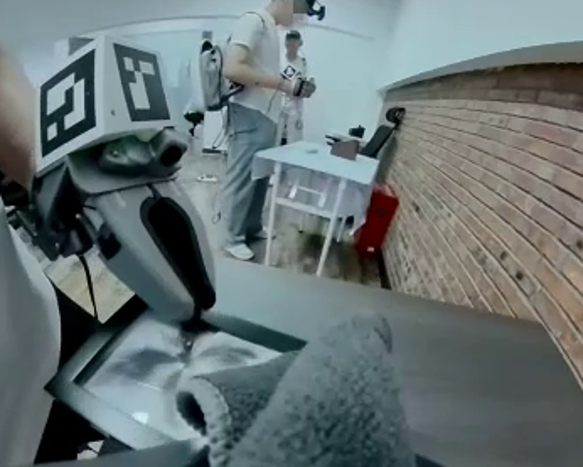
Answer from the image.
d(the point at (526,240), the grey cloth @ (310,449)): 0.9m
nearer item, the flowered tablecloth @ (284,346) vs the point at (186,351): No flowered tablecloth in view
